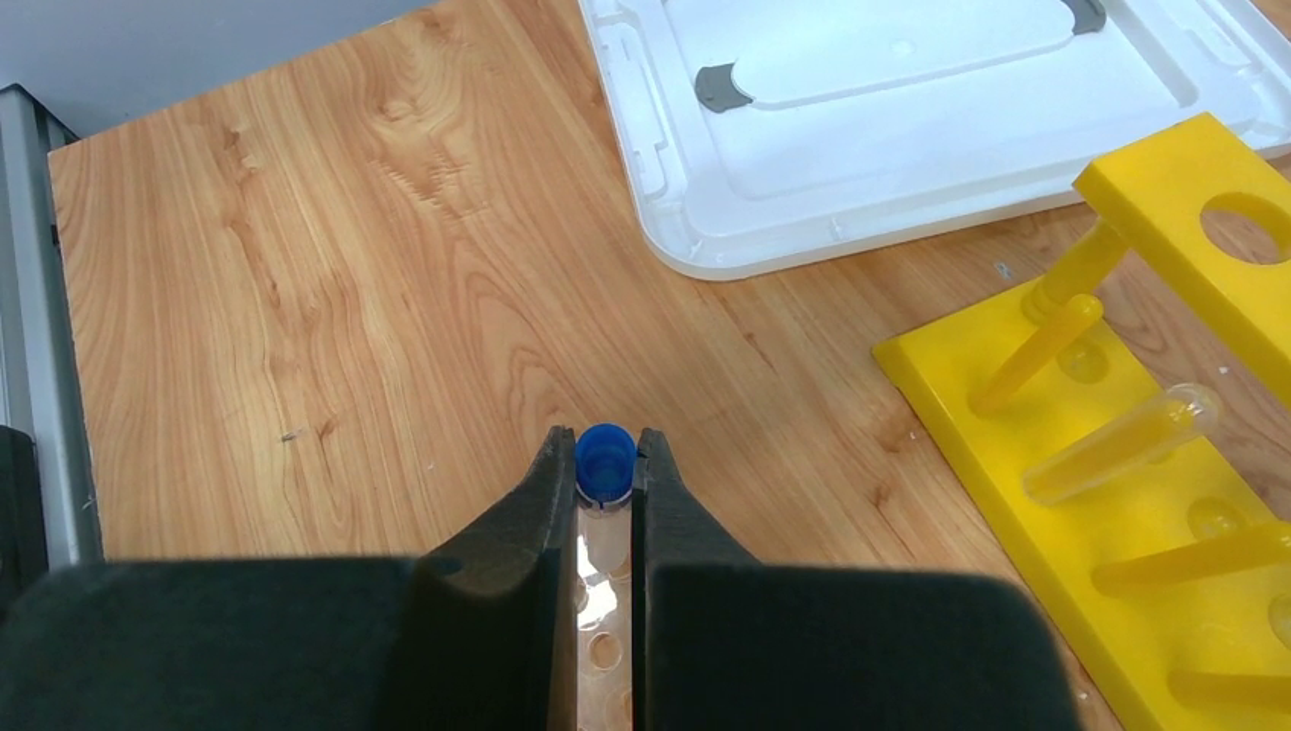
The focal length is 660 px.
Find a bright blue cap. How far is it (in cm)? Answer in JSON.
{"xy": [606, 445], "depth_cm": 13.0}
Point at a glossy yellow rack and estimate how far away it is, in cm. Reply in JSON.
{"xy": [1185, 666], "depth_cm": 18.9}
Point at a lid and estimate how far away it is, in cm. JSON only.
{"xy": [841, 128], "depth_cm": 29.7}
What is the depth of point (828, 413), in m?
0.243
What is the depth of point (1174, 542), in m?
0.203
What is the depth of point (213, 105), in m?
0.335
